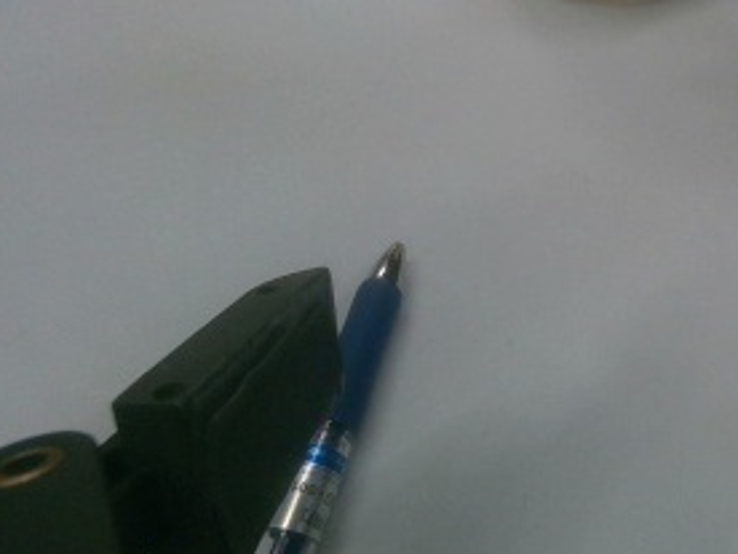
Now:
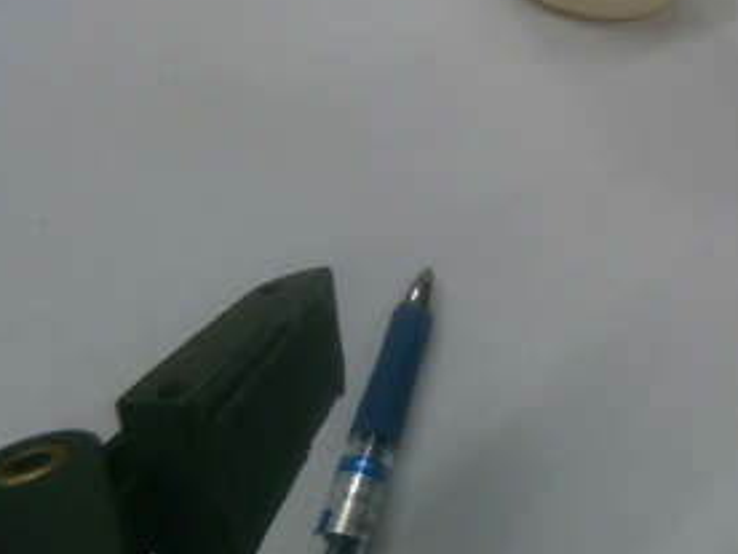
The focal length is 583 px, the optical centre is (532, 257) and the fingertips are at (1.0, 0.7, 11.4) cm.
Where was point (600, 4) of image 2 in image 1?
out of view
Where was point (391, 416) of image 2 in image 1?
[351, 401]
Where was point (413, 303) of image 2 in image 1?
[379, 280]
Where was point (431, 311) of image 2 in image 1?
[400, 289]
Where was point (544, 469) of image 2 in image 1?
[519, 460]
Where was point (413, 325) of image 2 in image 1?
[379, 303]
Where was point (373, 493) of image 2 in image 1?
[325, 484]
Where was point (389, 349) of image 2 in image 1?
[351, 328]
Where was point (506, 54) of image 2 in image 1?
[494, 32]
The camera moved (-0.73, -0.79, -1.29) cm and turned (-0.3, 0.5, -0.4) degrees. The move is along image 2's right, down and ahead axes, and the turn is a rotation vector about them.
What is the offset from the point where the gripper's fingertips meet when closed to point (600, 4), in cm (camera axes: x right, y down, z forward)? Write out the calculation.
Match in image 1: out of view, so can't triangulate
Depth: about 28.4 cm
Right of the camera = (x - centre x) * depth / focal length = (600 - 532) * 28.4 / 583 = 3.3 cm
Down from the camera = (y - centre y) * depth / focal length = (4 - 257) * 28.4 / 583 = -12.3 cm
Offset = (right, down, depth) - fingertips = (3.3, -12.3, 28.4) - (1.0, 0.7, 11.4) = (2.3, -13.0, 17.0) cm
Would closing now pinch that exact spot? no
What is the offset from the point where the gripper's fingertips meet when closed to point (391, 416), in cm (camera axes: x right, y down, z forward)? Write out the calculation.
Match in image 1: (351, 401)
Lens distortion: small
Corrected for the turn = (351, 401) rotated by (0.3, -0.5, 0.4) degrees = (345, 397)
Parallax in x = 345 - 391 = -46 px
Pixels from centre = 345 - 532 = -187 px
Depth = (focal length * move right - pixels from centre * move ahead) / parallax = (583 * (-0.73) - (-187) * (-1.29)) / (-46) = (-425.59 - 241.23) / (-46) = -666.82 / (-46) = 14.5 cm
Right of the camera = (x - centre x) * depth / focal length = (391 - 532) * 14.5 / 583 = -3.5 cm
Down from the camera = (y - centre y) * depth / focal length = (416 - 257) * 14.5 / 583 = 4.0 cm
Offset = (right, down, depth) - fingertips = (-3.5, 4.0, 14.5) - (1.0, 0.7, 11.4) = (-4.5, 3.3, 3.1) cm
Would closing now pinch that exact spot? no
